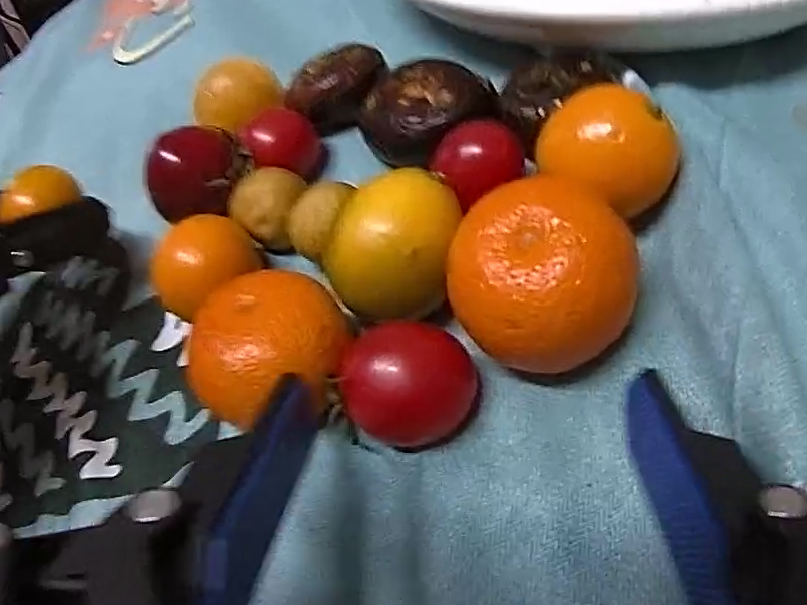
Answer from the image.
If the large mandarin at [540, 273] were turned to face the yellow tomato at [391, 242], would it be facing to the right or left in the photo?
left
If the picture were rotated 90 degrees clockwise, would the large mandarin at [540, 273] appear below or above the red cherry tomato at [407, 384]?
below
